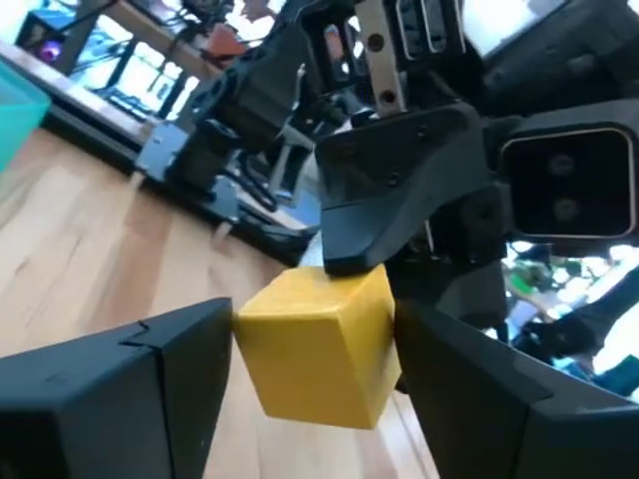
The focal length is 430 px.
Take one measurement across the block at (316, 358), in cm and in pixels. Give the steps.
Physical size ≈ 4.0 cm
Edges: (314, 267), (319, 421)
Size in pixels = √((319 − 314)² + (421 − 267)²) = 154 px
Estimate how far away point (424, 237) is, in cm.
17.6
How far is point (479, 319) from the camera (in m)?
0.167
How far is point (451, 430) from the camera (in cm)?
7.7
